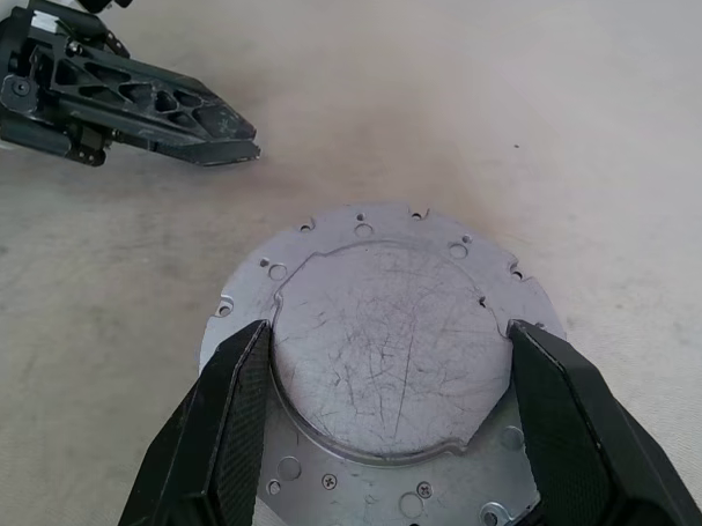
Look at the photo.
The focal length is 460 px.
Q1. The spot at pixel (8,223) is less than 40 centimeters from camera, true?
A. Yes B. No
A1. A. Yes

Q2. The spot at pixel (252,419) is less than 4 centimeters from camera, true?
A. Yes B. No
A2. B. No

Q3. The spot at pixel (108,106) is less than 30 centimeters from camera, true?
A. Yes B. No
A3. A. Yes

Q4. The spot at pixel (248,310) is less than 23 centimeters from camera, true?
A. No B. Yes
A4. B. Yes

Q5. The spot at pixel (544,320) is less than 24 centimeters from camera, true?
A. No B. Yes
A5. B. Yes

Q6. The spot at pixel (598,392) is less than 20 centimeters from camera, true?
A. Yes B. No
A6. A. Yes

